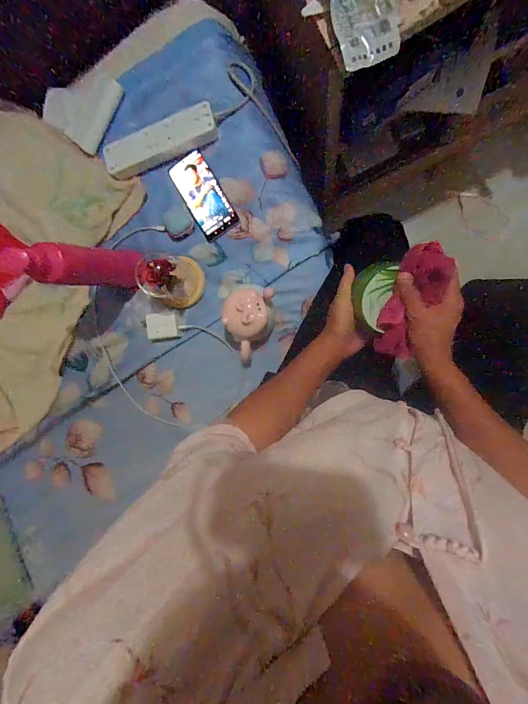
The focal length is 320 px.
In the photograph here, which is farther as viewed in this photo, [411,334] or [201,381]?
[201,381]

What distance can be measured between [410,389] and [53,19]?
85.0 centimetres

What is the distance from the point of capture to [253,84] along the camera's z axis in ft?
1.93

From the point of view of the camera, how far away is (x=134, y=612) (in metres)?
0.17

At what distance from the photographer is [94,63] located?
612 millimetres

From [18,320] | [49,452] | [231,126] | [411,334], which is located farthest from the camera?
[49,452]

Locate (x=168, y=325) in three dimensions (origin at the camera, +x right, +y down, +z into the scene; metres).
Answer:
(-0.186, -0.051, 0.625)

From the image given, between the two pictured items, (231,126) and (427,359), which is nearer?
(427,359)

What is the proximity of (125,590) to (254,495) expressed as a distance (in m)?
0.10

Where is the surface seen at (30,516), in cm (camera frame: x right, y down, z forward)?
(-53.1, 37.5, 73.2)

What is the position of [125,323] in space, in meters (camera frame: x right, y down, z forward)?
(-0.286, -0.058, 0.664)

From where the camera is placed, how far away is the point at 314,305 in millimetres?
584

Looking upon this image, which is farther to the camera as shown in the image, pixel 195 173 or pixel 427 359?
pixel 195 173

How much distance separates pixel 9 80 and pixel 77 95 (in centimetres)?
10.5

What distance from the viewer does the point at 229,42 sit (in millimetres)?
579

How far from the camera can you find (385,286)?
0.44 metres

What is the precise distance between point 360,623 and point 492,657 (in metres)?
0.06

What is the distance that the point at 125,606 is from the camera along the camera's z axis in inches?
6.78

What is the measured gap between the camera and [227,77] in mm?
584

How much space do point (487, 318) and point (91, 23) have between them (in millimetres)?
830

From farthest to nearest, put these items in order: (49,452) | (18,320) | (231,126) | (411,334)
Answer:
1. (49,452)
2. (18,320)
3. (231,126)
4. (411,334)

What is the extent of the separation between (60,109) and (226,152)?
13.32 inches

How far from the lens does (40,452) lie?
72.4cm
